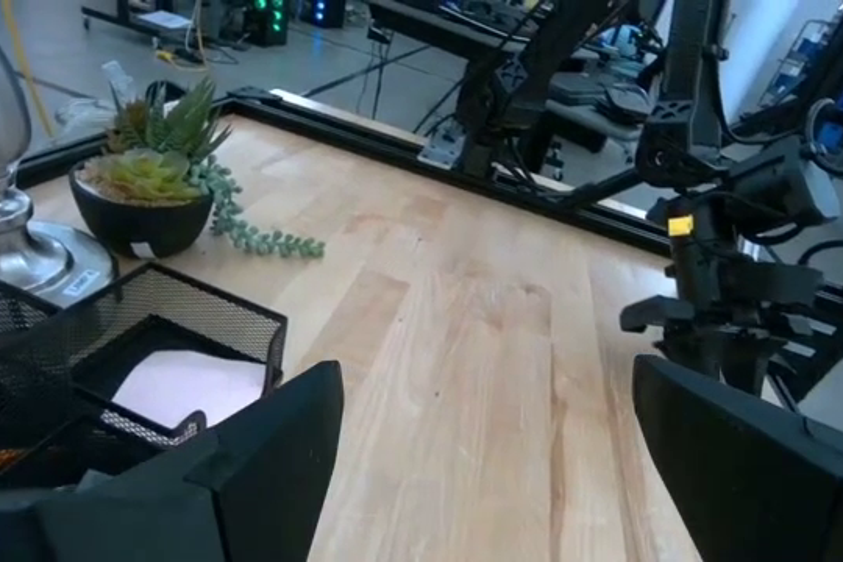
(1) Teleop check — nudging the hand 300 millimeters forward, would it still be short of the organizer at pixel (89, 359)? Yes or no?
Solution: No
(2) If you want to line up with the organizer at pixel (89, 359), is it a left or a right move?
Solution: Left
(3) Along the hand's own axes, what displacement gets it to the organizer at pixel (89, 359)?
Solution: 223 millimeters left; 91 millimeters down; 175 millimeters forward
